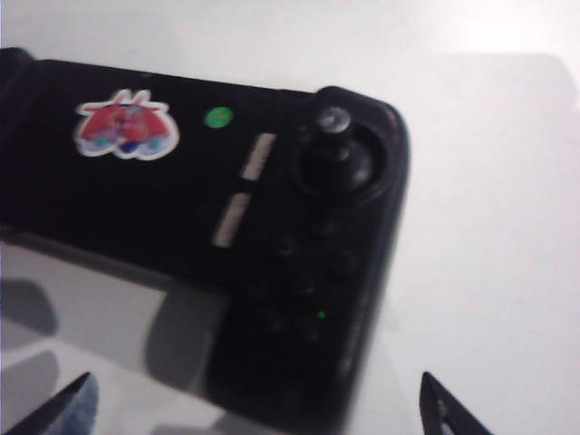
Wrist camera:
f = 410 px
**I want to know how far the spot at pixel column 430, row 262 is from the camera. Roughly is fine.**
15 centimetres

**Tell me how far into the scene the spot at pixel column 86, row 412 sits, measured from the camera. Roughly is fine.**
8 centimetres

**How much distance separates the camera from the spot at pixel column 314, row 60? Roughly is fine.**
20 centimetres

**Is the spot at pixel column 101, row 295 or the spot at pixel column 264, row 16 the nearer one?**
the spot at pixel column 101, row 295

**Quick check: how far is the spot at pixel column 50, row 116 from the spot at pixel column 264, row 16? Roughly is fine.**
12 centimetres

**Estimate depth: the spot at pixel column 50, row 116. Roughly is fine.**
17 centimetres

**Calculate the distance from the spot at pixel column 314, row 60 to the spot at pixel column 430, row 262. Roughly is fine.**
11 centimetres

